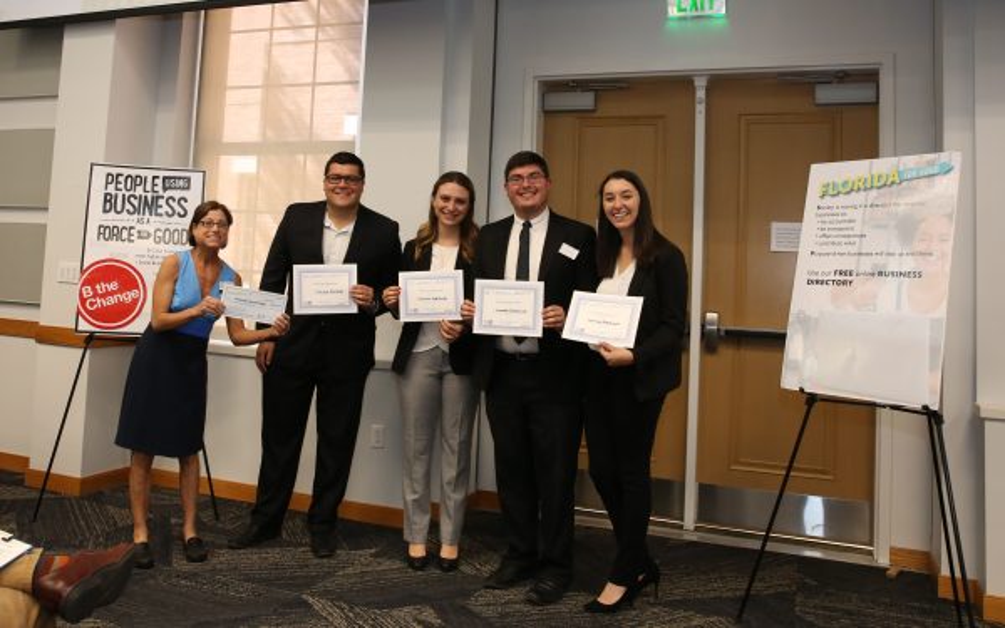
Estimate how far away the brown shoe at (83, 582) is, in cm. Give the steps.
Edges: (32, 577), (129, 577)
True size parallel to the image plane ≈ 22.3 cm
Apparent size = 129 - 32 = 97 px
Focal length ≈ 630 px
Distance from the camera = focal length × true size / apparent size = 630 × 22.3 / 97 = 144.8 cm
